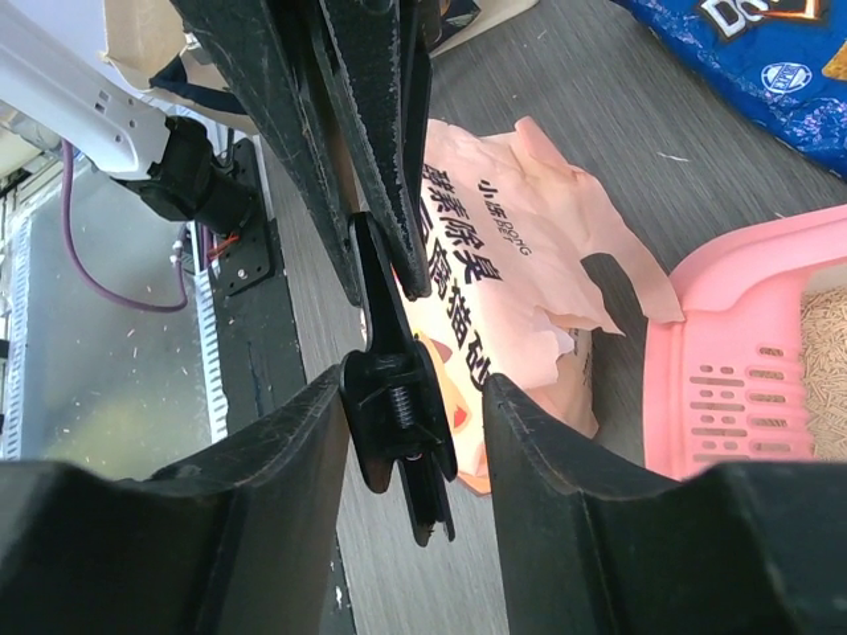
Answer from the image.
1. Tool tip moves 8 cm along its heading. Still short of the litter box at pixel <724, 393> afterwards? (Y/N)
N
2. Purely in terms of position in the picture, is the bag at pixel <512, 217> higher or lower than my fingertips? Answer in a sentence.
In the picture, the bag at pixel <512, 217> appears higher than the fingertips.
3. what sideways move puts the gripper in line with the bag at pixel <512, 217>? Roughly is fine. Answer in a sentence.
Measured left/right from the fingertips, the bag at pixel <512, 217> sits 6 cm to the right.
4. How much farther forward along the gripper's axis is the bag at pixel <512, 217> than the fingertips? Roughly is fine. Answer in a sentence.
In the pointing direction, the distance still to close between the jaws and the bag at pixel <512, 217> is 17 cm.
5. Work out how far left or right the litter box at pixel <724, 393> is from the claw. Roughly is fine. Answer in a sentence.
The sideways correction needed to align the end effector with the litter box at pixel <724, 393> is 16 cm to the right.
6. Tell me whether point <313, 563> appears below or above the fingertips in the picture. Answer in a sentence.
Point <313, 563> appears below the fingertips in the picture.
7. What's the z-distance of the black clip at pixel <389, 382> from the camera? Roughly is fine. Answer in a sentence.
From the look of it, the black clip at pixel <389, 382> is 13 cm from the camera.
